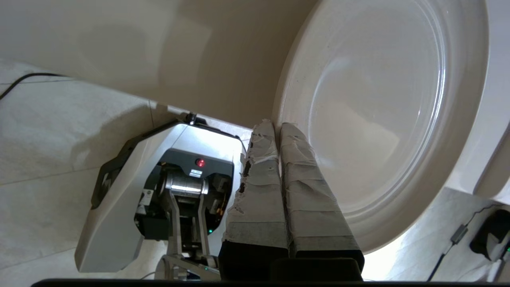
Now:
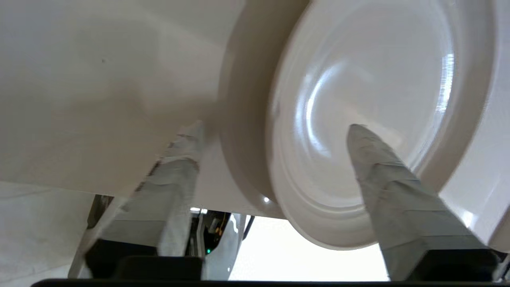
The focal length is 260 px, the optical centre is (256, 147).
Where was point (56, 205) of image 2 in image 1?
[59, 190]
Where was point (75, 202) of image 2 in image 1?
[78, 186]
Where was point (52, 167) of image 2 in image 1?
[66, 52]
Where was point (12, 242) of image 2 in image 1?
[19, 226]
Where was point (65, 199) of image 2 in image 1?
[68, 184]
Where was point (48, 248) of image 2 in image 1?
[53, 232]
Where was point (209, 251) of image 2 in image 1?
[211, 231]
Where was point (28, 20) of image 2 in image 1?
out of view
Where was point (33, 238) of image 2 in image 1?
[38, 222]
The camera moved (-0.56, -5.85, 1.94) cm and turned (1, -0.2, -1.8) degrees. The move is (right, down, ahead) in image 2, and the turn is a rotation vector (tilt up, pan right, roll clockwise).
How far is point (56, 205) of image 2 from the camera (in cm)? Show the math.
Same point in image 1: (59, 190)
Lens distortion: small
With the camera's turn undone = (59, 190) rotated by (-1, 0.2, 1.8) degrees = (59, 188)
Disparity in y = 188 - 205 = -17 px
Pixels from centre = 188 - 147 = 41 px
Depth = (focal length · move down - pixels from centre · move ahead) / disparity = (260 · (-5.85) - 41 · 1.94) / (-17) = (-1521 - 79.54) / (-17) = -1600.54 / (-17) = 94.1 cm
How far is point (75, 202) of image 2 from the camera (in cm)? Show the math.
Same point in image 1: (78, 186)
Lens distortion: small
With the camera's turn undone = (78, 186) rotated by (-1, 0.2, 1.8) degrees = (78, 185)
Disparity in y = 185 - 202 = -17 px
Pixels from centre = 185 - 147 = 38 px
Depth = (focal length · move down - pixels from centre · move ahead) / disparity = (260 · (-5.85) - 38 · 1.94) / (-17) = (-1521 - 73.72) / (-17) = -1594.72 / (-17) = 93.8 cm
